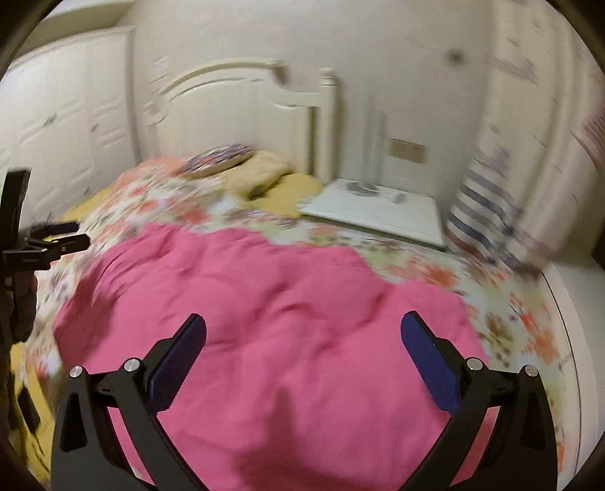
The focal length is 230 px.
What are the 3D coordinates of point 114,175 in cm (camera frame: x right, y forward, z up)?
(-175.5, 154.2, 69.4)

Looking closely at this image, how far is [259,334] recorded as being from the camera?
0.599ft

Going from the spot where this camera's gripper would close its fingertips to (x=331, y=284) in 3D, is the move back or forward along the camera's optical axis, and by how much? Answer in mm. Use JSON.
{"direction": "forward", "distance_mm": 96}

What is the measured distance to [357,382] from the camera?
0.482ft

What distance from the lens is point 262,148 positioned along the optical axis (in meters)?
1.18

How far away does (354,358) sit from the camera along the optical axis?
0.539 ft

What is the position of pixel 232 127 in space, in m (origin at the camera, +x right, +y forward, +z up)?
(-0.415, 1.173, 0.713)

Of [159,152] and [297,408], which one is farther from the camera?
[159,152]

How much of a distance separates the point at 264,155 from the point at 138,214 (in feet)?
2.60

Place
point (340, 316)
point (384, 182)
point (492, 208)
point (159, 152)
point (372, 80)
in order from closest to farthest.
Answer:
point (340, 316) < point (492, 208) < point (372, 80) < point (384, 182) < point (159, 152)

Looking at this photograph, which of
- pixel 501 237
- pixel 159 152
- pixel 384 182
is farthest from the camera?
pixel 159 152

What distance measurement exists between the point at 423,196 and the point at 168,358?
1138 mm

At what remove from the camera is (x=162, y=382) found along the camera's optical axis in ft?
0.20

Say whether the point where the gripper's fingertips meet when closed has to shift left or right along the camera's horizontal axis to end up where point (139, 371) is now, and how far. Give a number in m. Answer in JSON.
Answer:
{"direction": "left", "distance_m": 0.057}

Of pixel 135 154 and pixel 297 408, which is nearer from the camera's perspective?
pixel 297 408

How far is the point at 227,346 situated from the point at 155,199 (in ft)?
1.56

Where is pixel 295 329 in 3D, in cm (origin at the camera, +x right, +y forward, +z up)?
(-0.7, 18.6, -6.6)

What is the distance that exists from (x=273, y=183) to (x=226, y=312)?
0.93 meters

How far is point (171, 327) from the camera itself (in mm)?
173

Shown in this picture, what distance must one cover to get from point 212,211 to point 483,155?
2.816ft

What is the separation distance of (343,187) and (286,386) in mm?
985

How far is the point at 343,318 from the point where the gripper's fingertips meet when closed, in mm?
81

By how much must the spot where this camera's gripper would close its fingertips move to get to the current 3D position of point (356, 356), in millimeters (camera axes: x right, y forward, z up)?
(40, 37, -47)

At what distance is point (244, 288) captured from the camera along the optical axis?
0.22 m

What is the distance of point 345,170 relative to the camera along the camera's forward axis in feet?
3.65

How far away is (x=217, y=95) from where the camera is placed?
3.532ft

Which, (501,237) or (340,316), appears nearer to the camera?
(340,316)
